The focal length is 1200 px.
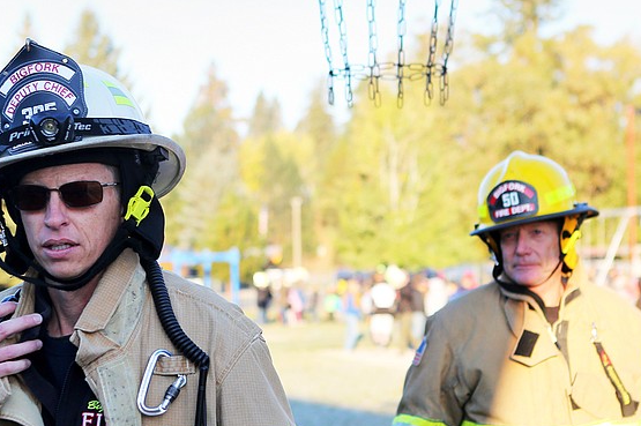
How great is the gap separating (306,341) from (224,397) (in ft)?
103

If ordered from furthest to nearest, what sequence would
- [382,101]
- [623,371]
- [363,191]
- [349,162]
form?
[349,162] > [363,191] > [382,101] > [623,371]

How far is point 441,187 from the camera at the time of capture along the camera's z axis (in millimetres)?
49294

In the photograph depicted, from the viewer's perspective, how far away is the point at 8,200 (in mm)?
2660

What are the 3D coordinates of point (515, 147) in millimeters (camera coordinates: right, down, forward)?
(8781, -2936, 54723)

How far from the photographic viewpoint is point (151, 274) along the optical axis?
2616mm

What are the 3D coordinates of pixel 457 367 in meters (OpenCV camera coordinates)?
(0.46, 0.52, 4.03)

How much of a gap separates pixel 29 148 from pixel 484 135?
53.6 m

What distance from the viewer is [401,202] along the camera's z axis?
4871cm

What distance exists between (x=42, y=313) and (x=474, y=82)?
182 ft

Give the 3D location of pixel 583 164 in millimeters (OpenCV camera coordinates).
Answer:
(12013, -2185, 55494)

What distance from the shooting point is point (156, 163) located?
2.74 metres

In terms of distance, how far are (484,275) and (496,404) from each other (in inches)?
1366

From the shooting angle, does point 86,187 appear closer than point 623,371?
Yes

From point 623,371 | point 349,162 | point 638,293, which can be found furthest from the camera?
point 349,162

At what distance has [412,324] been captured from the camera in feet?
89.3

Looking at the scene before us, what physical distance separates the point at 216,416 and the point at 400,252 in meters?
46.0

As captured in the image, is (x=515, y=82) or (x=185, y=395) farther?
(x=515, y=82)

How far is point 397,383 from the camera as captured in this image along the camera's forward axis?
69.3 feet

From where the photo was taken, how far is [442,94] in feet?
19.2

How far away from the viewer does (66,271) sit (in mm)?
2560

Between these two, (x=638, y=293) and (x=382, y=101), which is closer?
(x=382, y=101)

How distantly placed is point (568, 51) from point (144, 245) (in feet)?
181
